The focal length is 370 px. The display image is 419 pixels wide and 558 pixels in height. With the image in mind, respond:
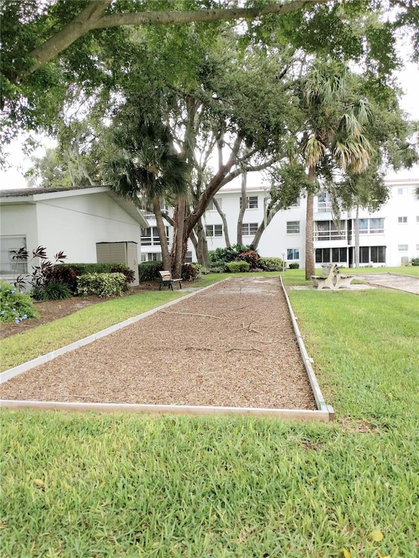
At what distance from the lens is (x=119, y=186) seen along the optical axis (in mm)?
15289

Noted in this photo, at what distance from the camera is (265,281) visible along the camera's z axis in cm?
1872

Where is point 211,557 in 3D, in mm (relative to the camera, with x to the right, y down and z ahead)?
(11, 1295, 1709)

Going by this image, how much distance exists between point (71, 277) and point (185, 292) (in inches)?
163

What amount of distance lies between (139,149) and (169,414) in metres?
13.6

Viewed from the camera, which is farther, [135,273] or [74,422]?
[135,273]

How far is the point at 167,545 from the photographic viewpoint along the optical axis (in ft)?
5.87

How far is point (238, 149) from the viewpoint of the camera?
16750 mm

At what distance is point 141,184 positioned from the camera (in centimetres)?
1552

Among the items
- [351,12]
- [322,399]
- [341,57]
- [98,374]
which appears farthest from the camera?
[341,57]

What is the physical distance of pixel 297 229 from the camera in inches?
1412

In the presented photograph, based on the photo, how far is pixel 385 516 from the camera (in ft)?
6.30

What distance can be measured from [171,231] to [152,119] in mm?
24910

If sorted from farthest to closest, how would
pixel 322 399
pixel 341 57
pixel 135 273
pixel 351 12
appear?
pixel 135 273 > pixel 341 57 > pixel 351 12 > pixel 322 399

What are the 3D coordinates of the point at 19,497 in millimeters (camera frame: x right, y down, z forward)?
(-1096, 1265, 2129)

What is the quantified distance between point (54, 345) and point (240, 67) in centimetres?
1173

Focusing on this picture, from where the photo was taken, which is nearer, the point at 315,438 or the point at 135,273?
the point at 315,438

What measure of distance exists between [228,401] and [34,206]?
10.9m

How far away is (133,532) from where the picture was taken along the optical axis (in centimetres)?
188

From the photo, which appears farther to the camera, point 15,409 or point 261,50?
point 261,50

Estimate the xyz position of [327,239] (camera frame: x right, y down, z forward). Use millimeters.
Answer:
(12018, -4062, 37438)

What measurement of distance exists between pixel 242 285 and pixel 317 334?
33.8 feet

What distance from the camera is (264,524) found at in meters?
1.89
